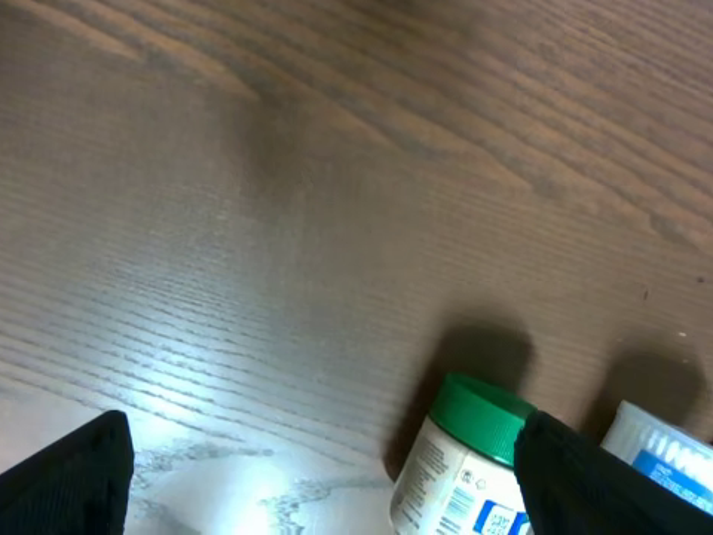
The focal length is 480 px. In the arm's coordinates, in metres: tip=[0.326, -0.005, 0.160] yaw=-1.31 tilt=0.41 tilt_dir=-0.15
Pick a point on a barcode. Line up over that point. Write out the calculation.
Barcode: at (458, 513)
Going straight down, the gripper lands at: (272, 304)
Offset right in the picture ≈ 0.082 m
Offset up in the picture ≈ -0.090 m
Picture right, in the arm's axes = (cos(yaw), sin(yaw)) = (cos(-1.31), sin(-1.31)) = (0.258, -0.966)
Picture up, in the arm's axes = (-sin(yaw), cos(yaw)) = (0.966, 0.258)
Move = offset right × picture right + offset up × picture up = 0.082 × (0.258, -0.966) + (-0.090) × (0.966, 0.258) = (-0.066, -0.102) m
Goal = tip + move = (0.326, -0.005) + (-0.066, -0.102) = (0.260, -0.107) m
Distance to move = √((-0.066)² + (-0.102)²) = 0.121 m
Lined up already (within 0.02 m)? 0.121 ≥ 0.02, so no
